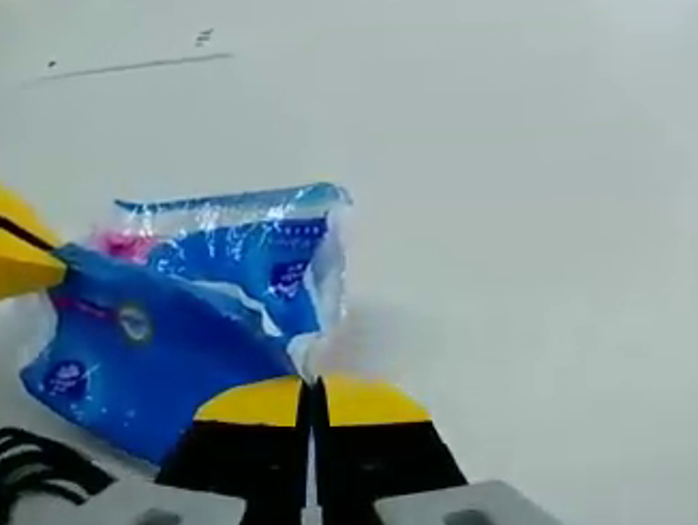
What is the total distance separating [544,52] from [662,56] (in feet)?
0.361

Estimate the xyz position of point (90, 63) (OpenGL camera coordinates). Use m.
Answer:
(-0.255, 0.189, -0.362)

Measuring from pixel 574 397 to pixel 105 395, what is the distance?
187 mm

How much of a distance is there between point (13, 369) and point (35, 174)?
16.4 centimetres

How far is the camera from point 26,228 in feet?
0.475

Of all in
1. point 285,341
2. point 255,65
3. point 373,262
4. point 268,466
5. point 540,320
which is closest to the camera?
point 268,466

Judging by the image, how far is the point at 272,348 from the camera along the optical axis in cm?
13.5

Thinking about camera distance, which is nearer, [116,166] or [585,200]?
[585,200]

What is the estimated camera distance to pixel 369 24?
1.067ft

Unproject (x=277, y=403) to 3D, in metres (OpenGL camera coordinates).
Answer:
(-0.015, -0.031, -0.095)

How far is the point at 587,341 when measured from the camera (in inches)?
7.07

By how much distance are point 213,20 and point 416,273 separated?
1.050ft

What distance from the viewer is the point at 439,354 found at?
0.188 meters

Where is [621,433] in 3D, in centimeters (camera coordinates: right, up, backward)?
(11.5, -7.7, -15.6)

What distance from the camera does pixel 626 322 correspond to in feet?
0.592

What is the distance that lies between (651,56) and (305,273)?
0.322 meters

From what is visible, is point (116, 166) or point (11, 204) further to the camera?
point (116, 166)

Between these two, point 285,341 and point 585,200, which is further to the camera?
point 585,200

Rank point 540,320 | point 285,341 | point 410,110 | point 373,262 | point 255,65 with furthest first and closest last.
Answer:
point 255,65 > point 410,110 > point 373,262 > point 540,320 > point 285,341

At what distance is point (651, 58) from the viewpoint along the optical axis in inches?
10.55

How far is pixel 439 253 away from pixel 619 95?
17.9 centimetres

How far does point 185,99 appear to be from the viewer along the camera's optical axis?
11.95 inches

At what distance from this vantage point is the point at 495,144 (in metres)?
0.244
